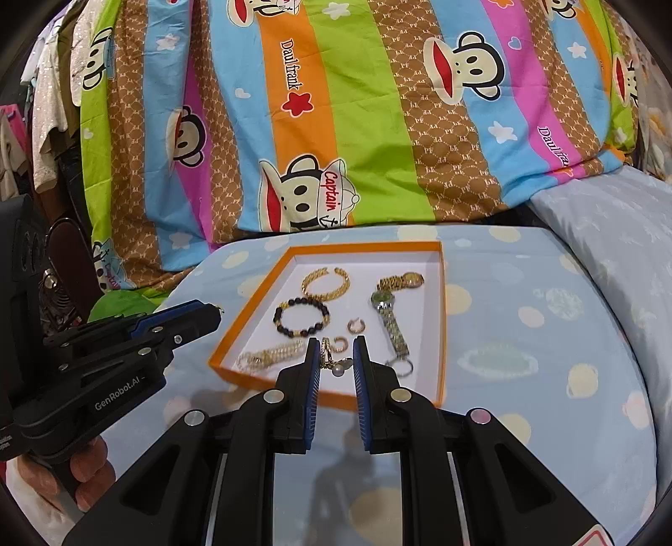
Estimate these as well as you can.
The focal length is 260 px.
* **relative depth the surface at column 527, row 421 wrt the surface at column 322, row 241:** -11.0 inches
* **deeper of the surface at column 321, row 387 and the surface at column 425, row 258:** the surface at column 425, row 258
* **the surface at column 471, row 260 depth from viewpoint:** 11.7 inches
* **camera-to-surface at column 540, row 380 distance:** 6.1 inches
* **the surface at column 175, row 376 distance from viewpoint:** 10.0 inches
